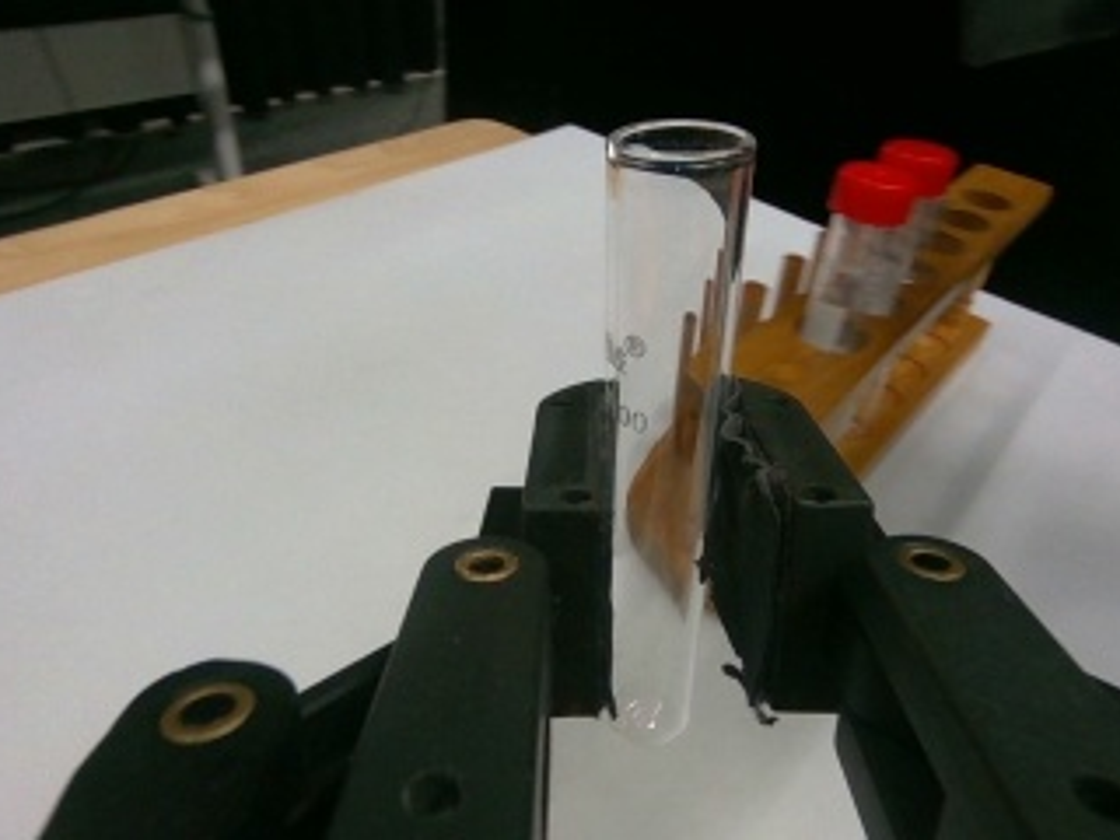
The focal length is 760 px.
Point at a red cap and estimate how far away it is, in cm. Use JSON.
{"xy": [873, 194], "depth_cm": 19.8}
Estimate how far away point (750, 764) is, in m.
0.210
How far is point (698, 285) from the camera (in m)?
0.070
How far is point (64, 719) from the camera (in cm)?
20.1
